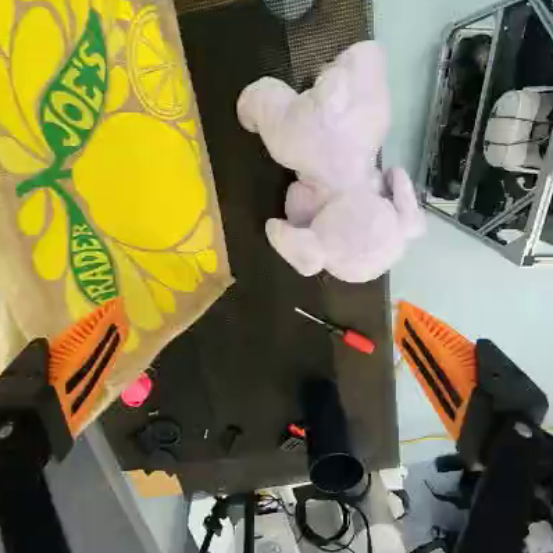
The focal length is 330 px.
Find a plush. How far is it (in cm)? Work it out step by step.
Pixel: (352, 220)
Edge pixels: (311, 87), (359, 282)
Apparent size = sqrt((359 - 311)^2 + (282 - 87)^2) = 201 px
Real size ≈ 23.5 cm
Depth = focal length * real size / apparent size = 330 * 23.5 / 201 = 38.6 cm
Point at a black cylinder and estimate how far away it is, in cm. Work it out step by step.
Pixel: (336, 473)
Edge pixels: (305, 438), (348, 434)
Apparent size = sqrt((348 - 305)^2 + (438 - 434)^2) = 43 px
Real size ≈ 7.2 cm
Depth = focal length * real size / apparent size = 330 * 7.2 / 43 = 55.3 cm
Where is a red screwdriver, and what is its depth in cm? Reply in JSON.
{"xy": [352, 338], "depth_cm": 62.6}
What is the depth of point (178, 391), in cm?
68.6
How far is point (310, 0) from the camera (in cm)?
45.5
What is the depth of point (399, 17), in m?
1.018
